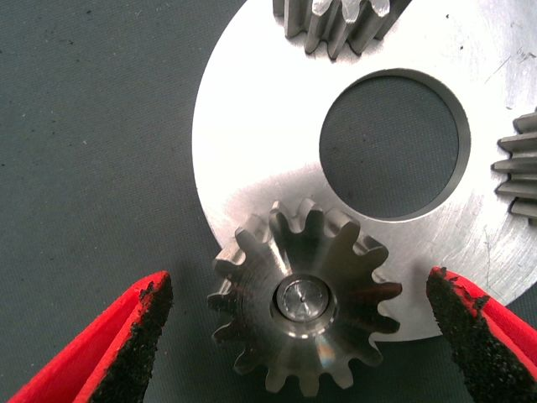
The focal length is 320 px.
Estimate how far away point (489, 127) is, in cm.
10.7
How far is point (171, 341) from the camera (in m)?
0.122
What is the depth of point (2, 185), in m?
0.119
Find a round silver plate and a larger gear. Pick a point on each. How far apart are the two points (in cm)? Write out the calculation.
Round silver plate: at (267, 94), depth ≈ 10.8 cm
Larger gear: at (300, 295), depth ≈ 8.4 cm
Offset in the image plane ≈ 6.1 cm
Depth offset = 10.8 − 8.4 = 2.4 cm
Straight-line distance = √(offset in the image plane² + depth offset²) = √(6.1² + 2.4²) = 6.6 cm
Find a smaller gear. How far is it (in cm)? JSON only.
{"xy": [521, 167], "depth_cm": 9.8}
